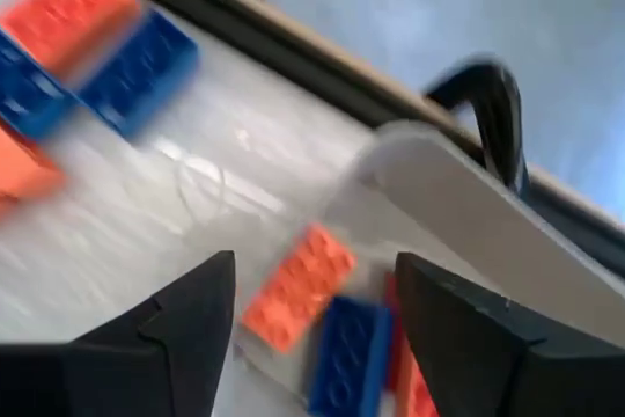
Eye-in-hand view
What's the physical length of the orange block at [300, 287]? A rough figure will do.
6 centimeters
Looking at the orange block at [300, 287], how wide is it? A rough figure will do.
3 centimeters
What's the camera's distance to the orange block at [300, 287]? A rough figure will do.
19 centimeters
If I drew a straight line from the blue block at [350, 345] to the orange block at [300, 287], how long would it be? A rough figure will do.
4 centimeters
